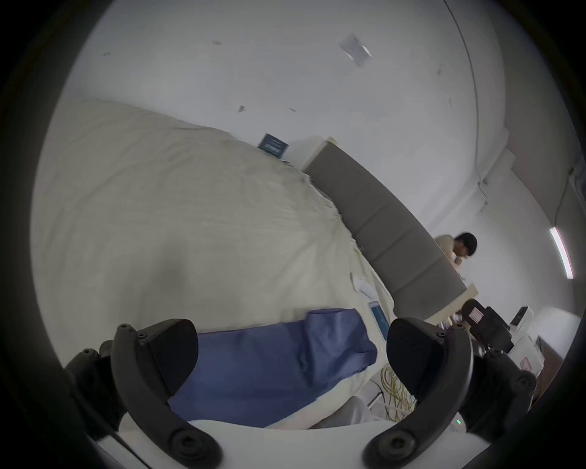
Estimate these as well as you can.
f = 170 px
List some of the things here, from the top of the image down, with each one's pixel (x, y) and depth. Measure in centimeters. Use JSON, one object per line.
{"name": "dark blue box", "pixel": [271, 145], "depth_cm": 103.5}
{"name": "gray upholstered headboard", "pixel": [420, 280], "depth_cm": 52.7}
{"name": "blue folded cloth", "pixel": [259, 376], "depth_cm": 20.2}

